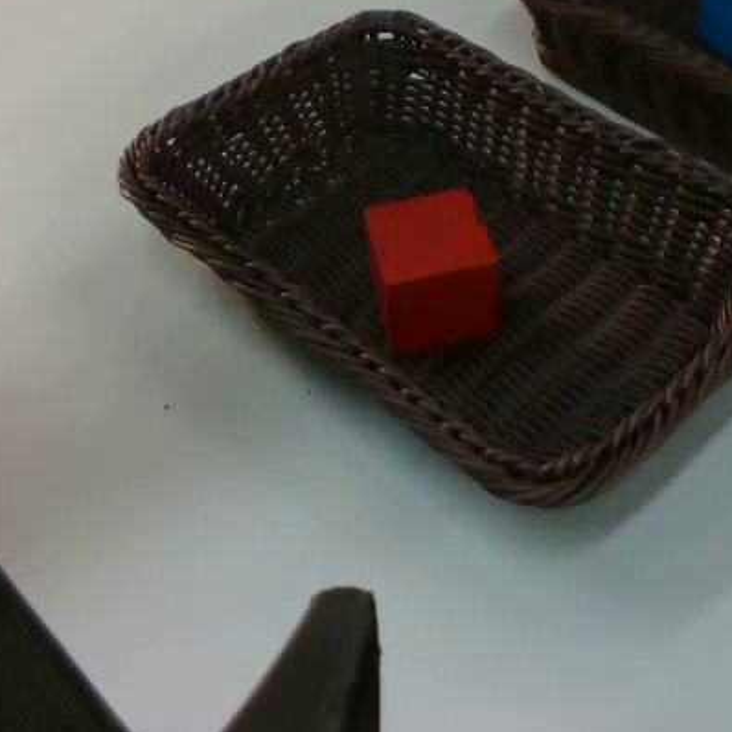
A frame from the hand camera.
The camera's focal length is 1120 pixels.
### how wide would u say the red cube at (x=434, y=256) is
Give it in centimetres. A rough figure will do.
Around 5 cm

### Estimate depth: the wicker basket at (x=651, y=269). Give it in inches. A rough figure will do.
Around 21 in

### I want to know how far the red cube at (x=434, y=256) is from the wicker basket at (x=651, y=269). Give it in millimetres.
Around 117 mm

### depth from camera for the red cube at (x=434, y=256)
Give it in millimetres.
Around 478 mm

